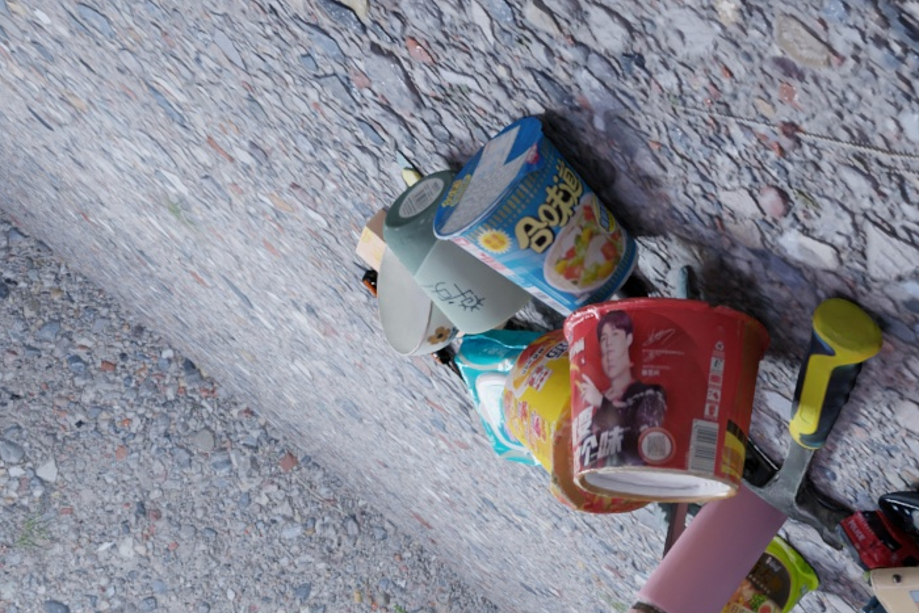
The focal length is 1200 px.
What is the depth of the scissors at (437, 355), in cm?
133.5
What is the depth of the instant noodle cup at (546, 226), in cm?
78.6
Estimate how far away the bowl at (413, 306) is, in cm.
105.9
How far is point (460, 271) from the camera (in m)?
0.877
